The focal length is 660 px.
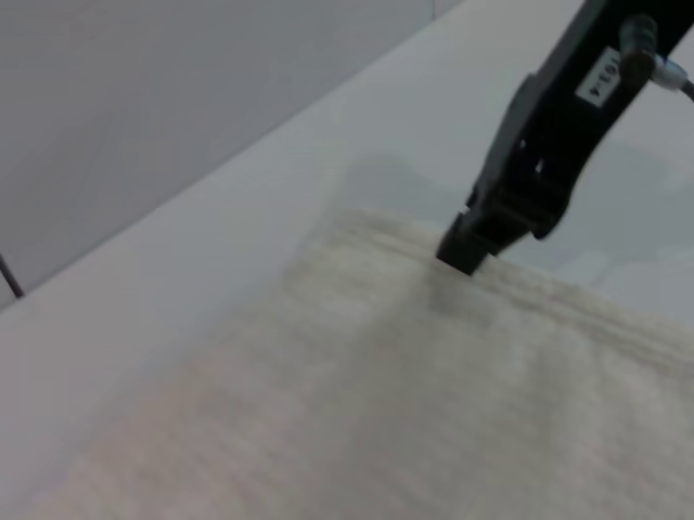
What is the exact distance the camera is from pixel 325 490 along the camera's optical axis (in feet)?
0.838

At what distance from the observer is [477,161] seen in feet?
1.338

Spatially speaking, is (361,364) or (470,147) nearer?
(361,364)

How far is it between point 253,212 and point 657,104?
0.267 m

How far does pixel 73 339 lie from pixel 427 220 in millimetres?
199

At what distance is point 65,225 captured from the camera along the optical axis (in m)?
0.370

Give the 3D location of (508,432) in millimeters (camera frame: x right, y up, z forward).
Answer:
(67, -68, 263)

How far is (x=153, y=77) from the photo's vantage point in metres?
0.373

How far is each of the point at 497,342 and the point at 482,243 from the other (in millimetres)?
50

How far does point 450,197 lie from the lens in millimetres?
385

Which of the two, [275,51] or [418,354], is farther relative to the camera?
[275,51]

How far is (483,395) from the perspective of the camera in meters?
0.278

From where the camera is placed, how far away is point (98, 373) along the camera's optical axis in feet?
1.050

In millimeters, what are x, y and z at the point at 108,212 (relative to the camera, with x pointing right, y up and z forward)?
(-135, 29, 390)

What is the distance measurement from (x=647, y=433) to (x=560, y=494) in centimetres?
4.4

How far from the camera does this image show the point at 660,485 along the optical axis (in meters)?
0.239

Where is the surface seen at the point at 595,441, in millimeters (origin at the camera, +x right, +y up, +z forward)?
(98, -69, 256)

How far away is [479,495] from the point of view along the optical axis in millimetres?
245

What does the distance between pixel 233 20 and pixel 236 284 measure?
0.166 m

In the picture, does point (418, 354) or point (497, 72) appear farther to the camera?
point (497, 72)

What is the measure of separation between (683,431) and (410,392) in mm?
105
